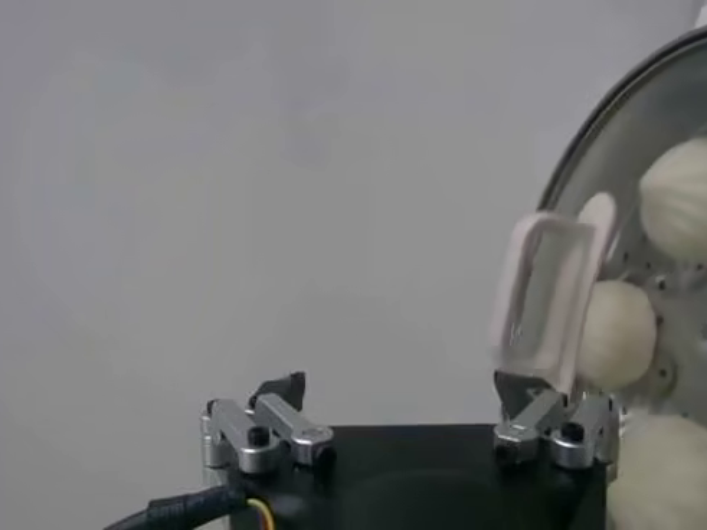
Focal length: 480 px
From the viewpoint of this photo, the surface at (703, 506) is 22cm away.
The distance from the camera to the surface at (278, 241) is 59cm.
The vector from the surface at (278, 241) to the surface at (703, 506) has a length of 47cm.
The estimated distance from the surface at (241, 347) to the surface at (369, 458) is 47cm.
